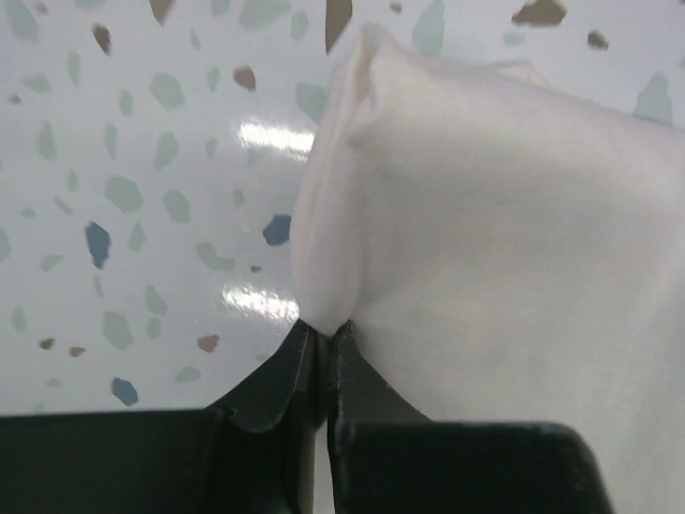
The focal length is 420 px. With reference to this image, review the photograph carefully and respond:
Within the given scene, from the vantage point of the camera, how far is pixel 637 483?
173 mm

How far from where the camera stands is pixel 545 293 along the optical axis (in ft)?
0.56

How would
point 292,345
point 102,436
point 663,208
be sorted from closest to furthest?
1. point 102,436
2. point 292,345
3. point 663,208

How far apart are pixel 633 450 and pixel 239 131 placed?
0.700 ft

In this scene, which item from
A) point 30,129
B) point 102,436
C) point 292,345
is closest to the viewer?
point 102,436

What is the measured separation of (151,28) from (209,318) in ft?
0.42

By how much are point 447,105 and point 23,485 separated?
0.520 ft

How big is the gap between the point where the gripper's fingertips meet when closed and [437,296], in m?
0.05

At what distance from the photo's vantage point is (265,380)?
0.297 ft

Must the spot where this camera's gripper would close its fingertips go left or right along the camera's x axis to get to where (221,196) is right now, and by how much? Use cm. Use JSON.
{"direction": "left", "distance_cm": 4.8}

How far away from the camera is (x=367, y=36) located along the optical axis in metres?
0.16

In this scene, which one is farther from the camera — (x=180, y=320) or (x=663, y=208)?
(x=180, y=320)

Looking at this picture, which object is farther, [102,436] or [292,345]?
[292,345]

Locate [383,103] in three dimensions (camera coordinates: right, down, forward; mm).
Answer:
(13, -59, 158)

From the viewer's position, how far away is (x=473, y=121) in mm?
156

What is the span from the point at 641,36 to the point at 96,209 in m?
0.24

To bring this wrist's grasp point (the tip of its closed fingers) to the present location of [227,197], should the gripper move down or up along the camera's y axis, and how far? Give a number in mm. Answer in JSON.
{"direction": "up", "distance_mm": 52}

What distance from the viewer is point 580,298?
16.8cm

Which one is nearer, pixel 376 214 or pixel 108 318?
pixel 376 214

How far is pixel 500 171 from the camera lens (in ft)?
0.52

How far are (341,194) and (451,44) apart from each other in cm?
7.3

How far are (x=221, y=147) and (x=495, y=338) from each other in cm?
14.2

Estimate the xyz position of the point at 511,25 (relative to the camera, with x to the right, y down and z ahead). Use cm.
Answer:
(6.2, -9.1, 15.9)

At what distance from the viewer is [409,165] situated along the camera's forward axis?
16.3 centimetres

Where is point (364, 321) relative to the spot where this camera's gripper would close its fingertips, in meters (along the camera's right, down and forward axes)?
(0.014, 0.001, 0.027)

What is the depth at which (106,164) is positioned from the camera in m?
0.19

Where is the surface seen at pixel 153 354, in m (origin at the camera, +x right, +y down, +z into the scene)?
(-0.094, 0.045, 0.199)
